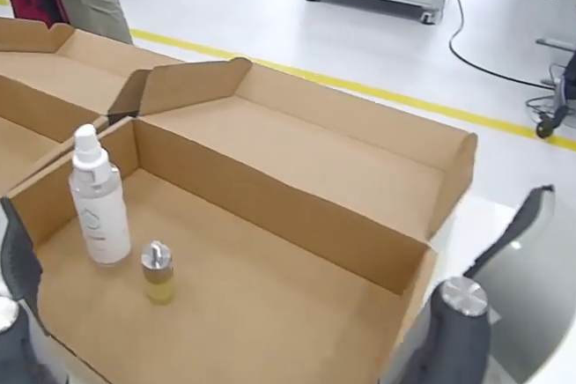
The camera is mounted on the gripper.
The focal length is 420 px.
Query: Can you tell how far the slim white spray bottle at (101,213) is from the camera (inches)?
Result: Around 13.5 in.
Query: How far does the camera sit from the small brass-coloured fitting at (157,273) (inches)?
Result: Around 13.3 in.
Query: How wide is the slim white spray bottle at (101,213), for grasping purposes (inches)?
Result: Around 1.5 in.
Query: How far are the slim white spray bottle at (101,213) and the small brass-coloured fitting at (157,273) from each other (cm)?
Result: Around 6.6 cm.
